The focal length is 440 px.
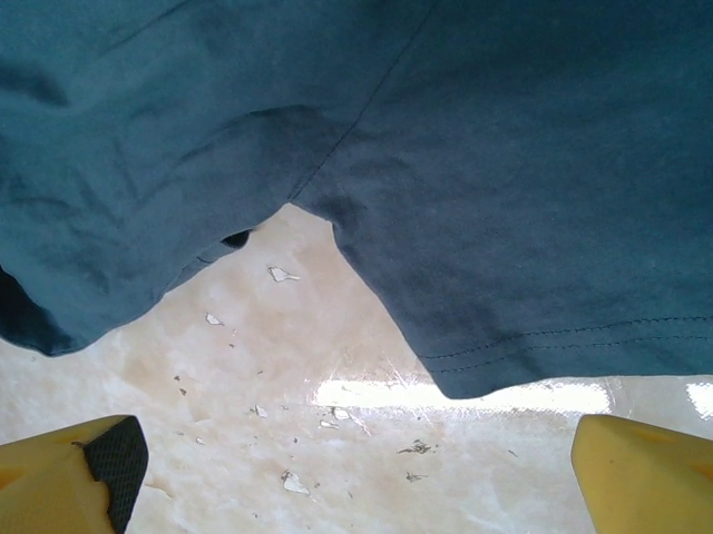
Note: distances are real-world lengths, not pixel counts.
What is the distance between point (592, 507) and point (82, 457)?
97 millimetres

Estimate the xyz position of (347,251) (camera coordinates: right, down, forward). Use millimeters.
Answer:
(-4, -8, 182)

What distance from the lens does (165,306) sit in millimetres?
240

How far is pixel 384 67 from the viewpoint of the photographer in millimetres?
157

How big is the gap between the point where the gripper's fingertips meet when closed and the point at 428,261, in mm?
92

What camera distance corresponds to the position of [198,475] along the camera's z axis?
263 millimetres

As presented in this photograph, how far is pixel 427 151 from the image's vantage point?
0.163 m

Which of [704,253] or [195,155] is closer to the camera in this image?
[704,253]

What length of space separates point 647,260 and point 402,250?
0.275 feet

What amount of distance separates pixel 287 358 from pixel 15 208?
179mm

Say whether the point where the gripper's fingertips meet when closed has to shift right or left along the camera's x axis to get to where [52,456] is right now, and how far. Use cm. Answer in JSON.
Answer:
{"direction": "left", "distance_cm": 5.1}

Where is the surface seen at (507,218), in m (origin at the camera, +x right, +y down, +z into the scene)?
(0.054, -0.019, 0.157)

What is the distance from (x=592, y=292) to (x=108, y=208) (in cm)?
23.6

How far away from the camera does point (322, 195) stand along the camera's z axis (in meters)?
0.181

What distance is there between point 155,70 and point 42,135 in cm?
10.0

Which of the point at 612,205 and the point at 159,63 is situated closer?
the point at 612,205

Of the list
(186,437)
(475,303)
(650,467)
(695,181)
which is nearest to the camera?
(650,467)

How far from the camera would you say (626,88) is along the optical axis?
13.3 centimetres

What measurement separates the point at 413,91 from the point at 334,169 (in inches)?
1.70

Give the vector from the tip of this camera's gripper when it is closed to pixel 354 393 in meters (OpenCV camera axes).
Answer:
(-0.001, 0.021, 0.109)

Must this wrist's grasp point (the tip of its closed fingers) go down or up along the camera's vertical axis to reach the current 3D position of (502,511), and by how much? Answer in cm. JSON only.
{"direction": "down", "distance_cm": 6.7}

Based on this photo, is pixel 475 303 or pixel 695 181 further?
pixel 475 303

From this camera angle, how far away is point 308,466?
225mm

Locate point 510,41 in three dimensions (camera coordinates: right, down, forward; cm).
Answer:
(5.0, -7.5, 14.2)

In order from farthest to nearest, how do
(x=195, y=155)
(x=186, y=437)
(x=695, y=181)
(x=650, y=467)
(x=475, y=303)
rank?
(x=186, y=437) → (x=195, y=155) → (x=475, y=303) → (x=695, y=181) → (x=650, y=467)

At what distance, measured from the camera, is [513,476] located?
180 mm

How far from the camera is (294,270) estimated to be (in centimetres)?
20.0
